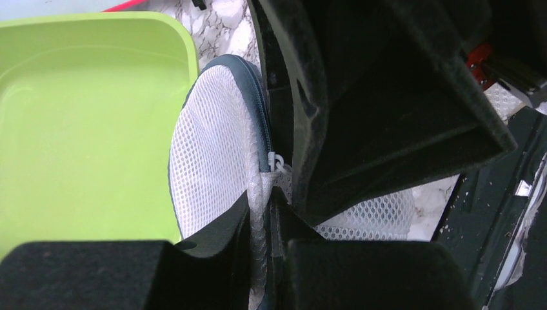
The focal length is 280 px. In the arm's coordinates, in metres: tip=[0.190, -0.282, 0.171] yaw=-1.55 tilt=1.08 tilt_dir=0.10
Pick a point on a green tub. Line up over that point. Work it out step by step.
Green tub: pixel (99, 68)
Where the gripper would land: (262, 193)
Gap right in the image ≈ -0.244 m
Gap up in the image ≈ 0.176 m
Image right, in the arm's axes = (cos(yaw), sin(yaw)) = (cos(-1.55), sin(-1.55)) = (0.021, -1.000)
Image up, in the arm's axes = (-sin(yaw), cos(yaw)) = (1.000, 0.021)
Move = gap right · image right + gap up · image up = -0.244 · (0.021, -1.000) + 0.176 · (1.000, 0.021) = (0.171, 0.248) m
New position = tip + move = (0.190, -0.282) + (0.171, 0.248) = (0.361, -0.034) m
Distance to move = √(0.171² + 0.248²) = 0.301 m
Lined up before the move (within 0.02 m)? 0.301 ≥ 0.02, so no
